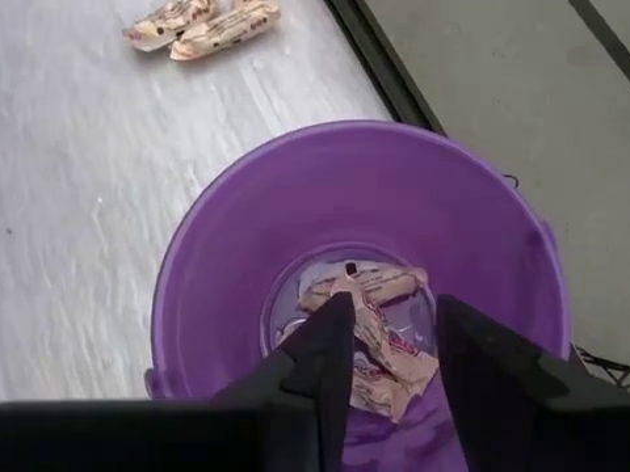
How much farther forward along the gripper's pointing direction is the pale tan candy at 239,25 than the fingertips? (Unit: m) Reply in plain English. Moving straight along its axis, the tool tip reaches the level of the pale tan candy at 239,25 after 0.24 metres.
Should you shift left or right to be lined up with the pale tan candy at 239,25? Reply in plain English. The pale tan candy at 239,25 lies to the gripper's left.
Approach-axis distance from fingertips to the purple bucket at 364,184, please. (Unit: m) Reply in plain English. Looking down the gripper's axis, the fingertips are behind the purple bucket at 364,184 by 0.11 metres.
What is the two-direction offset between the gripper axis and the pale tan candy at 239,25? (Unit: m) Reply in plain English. The sideways and vertical offset from the gripper's axis to the pale tan candy at 239,25 is 0.10 metres left and 0.09 metres up.
